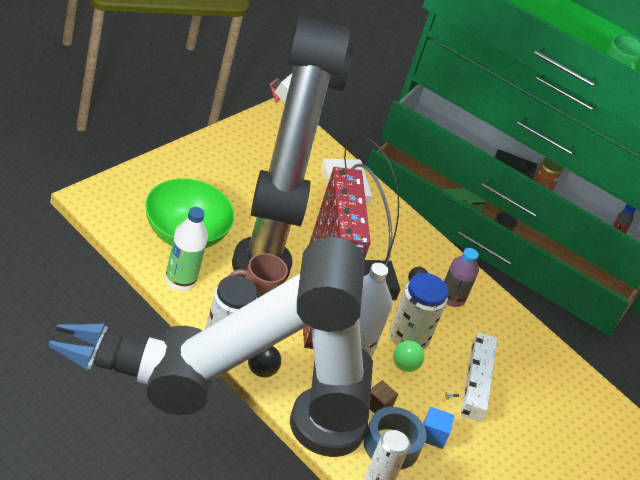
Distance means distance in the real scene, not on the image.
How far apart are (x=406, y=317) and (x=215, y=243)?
40.7 centimetres

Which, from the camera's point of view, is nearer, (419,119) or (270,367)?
(270,367)

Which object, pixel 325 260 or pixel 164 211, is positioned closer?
pixel 325 260

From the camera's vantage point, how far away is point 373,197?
10.682 ft

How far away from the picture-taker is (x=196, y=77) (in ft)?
15.044

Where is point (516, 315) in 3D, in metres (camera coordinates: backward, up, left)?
(-3.102, -0.155, -0.402)

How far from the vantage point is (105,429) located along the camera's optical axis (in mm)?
3596

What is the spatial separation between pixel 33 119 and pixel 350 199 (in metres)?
1.766

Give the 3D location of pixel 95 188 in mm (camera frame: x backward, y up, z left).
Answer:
(-3084, 105, 457)

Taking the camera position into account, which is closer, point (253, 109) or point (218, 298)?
point (218, 298)

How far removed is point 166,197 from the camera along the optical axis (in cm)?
306.3

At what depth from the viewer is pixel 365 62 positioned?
482.8 cm

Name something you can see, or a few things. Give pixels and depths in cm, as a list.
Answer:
- ball (408, 356): 288.3 cm
- bottle (461, 277): 301.9 cm

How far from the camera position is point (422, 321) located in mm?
2895

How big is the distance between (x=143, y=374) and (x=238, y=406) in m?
1.115

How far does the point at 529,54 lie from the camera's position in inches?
151.89

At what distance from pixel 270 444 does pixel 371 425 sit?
96.4 cm

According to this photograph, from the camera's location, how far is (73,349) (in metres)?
2.641
